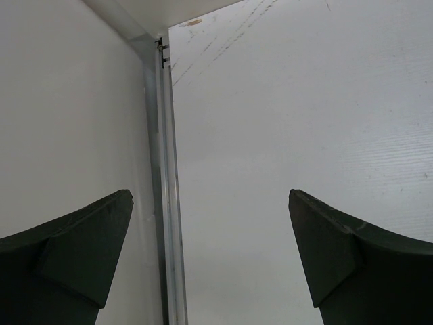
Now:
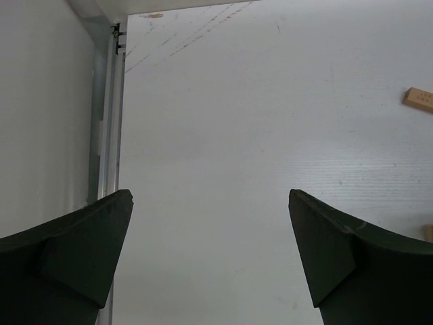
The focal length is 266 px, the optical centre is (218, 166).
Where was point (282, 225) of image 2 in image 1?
hidden
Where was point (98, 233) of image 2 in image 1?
on the gripper
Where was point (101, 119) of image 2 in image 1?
[157, 133]
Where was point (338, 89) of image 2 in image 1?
[412, 62]
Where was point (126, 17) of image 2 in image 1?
[167, 30]
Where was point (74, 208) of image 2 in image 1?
[142, 222]
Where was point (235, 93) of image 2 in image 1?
[285, 88]
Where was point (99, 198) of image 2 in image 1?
[163, 209]
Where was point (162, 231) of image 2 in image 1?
[225, 240]
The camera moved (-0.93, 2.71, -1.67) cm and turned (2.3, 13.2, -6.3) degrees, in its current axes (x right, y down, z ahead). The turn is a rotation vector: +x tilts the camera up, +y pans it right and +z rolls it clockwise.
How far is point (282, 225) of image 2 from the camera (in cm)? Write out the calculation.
In image 1: hidden, so can't triangulate
Estimated depth ~ 41.1 cm
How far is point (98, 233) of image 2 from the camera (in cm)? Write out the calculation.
In image 1: it moves with the camera, so can't triangulate
Estimated depth ~ 11.2 cm
